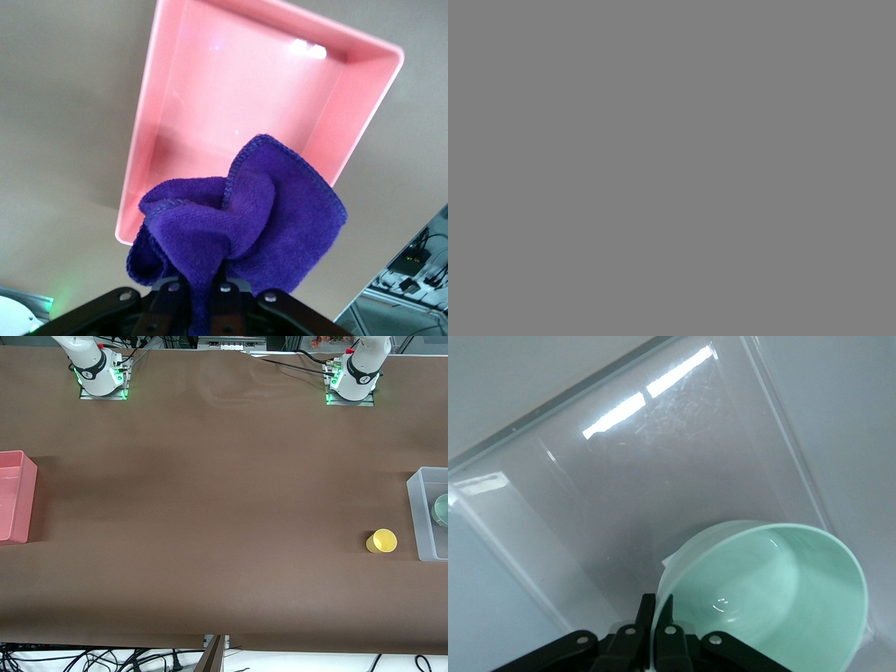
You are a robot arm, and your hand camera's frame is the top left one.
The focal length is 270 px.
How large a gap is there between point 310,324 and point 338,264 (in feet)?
1.60

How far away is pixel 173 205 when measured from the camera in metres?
0.14

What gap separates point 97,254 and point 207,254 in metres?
0.44

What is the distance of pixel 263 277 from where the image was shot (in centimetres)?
14.4

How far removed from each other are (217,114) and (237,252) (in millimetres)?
272

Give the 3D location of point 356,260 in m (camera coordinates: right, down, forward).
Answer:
(0.252, 0.176, 0.520)

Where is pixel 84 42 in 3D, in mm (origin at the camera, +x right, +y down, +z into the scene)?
(-179, -160, 341)

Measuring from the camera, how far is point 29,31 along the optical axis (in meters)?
0.33

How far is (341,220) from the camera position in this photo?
5.91 inches

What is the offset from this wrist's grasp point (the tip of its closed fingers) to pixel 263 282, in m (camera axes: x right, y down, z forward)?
(0.031, 0.001, -0.019)

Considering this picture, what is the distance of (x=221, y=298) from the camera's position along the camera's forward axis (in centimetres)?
10.9

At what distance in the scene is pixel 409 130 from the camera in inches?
15.94

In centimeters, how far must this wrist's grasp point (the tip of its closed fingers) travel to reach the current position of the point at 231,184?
5.2

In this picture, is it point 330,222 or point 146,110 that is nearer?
point 330,222

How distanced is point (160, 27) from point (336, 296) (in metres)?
0.58

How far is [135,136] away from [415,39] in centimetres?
37.4

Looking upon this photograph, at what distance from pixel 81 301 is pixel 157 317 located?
577 mm

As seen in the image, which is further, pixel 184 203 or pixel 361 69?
pixel 361 69

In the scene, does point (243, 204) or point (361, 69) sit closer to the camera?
point (243, 204)

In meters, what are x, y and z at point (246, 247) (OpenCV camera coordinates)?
(0.011, 0.042, 0.143)

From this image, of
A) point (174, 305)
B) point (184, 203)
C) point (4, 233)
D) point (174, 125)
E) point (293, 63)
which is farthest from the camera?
point (4, 233)

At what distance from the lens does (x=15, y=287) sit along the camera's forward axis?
0.53m

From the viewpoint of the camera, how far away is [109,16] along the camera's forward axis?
0.33 m

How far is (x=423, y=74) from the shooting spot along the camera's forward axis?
0.37 m

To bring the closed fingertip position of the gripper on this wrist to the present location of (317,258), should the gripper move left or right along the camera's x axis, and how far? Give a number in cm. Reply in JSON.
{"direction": "right", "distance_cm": 6.1}

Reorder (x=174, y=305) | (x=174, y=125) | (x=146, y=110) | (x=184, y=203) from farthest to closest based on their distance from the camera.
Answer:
(x=174, y=125) > (x=146, y=110) > (x=184, y=203) > (x=174, y=305)

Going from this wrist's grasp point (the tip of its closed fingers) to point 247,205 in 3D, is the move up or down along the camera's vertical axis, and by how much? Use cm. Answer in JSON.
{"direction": "up", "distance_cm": 3.9}
